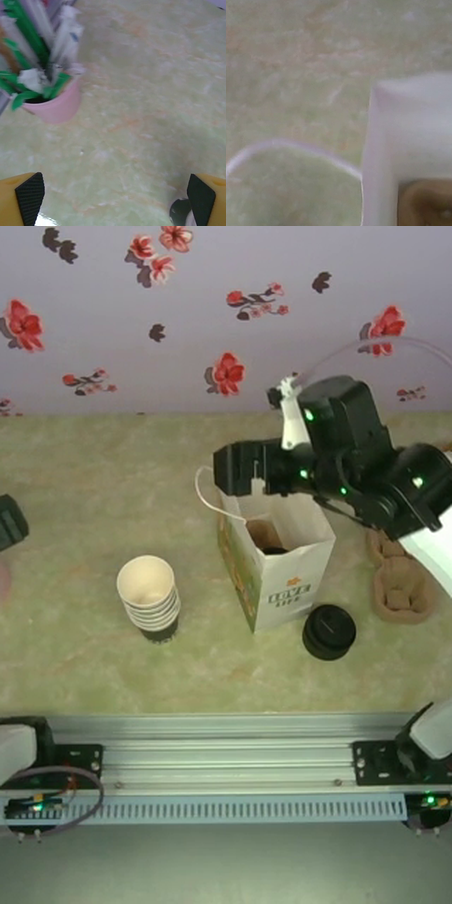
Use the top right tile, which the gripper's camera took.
Tell me how far it is between the surface at <369, 201> and the tall white paper bag at <442, 108>. Use cm. Round it. Number only. 9
Depth reading at the tall white paper bag at <442, 108>, in cm? Round it. Number only. 28
Tell me the distance between the camera and the surface at <446, 213>. Use cm. Round it. Number only. 46
How far away from the viewer does the surface at <427, 143> sit, in cm? Round it. Number only. 34
Let me know the depth of the surface at <259, 121>. Use cm. Round it. Number only. 59
how far apart the surface at <446, 213> and the surface at <427, 143>
Use cm. Round it. Number only. 16
